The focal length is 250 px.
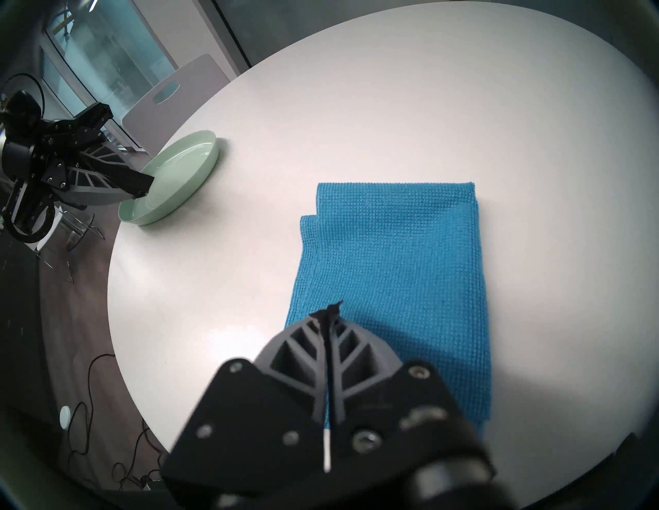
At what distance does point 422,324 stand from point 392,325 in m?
0.015

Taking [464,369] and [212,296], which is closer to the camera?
[464,369]

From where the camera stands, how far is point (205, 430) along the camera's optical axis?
5.2 cm

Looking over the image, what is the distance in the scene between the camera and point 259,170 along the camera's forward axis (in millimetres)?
287

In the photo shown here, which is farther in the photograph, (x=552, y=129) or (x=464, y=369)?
(x=552, y=129)

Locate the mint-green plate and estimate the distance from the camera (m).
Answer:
(178, 177), 0.357 m

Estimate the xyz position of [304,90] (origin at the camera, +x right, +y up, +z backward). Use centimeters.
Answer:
(-3.4, 24.9, -37.4)

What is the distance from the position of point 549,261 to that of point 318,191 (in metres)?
0.150

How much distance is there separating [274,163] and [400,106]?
0.154 metres

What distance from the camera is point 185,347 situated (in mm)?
187

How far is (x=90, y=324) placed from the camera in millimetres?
1506

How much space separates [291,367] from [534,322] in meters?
0.127

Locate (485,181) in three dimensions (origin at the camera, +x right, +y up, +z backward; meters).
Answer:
(0.118, 0.050, -0.175)

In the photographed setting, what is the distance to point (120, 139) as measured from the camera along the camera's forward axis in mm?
3156

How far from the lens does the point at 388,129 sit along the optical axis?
0.246 metres

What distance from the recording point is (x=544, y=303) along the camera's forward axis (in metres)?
0.120

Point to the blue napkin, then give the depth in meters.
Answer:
[392, 250], 0.157 meters

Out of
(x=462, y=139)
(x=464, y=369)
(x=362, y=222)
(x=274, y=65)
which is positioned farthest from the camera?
(x=274, y=65)

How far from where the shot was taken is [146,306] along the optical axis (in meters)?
0.230
